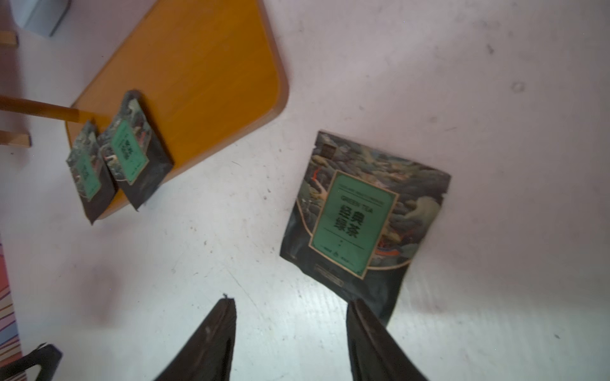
Relative to the end effector, the green tea bag seen at 96,188 falls on the left.
To point right at the green label seen at 359,204, I need to shift 37 mm to the right and 25 mm up.
In the gripper's forward direction, the gap from the tips to the green tea bag seen at 96,188 measures 151 mm.
The depth of the green label seen at 359,204 is 126 mm.
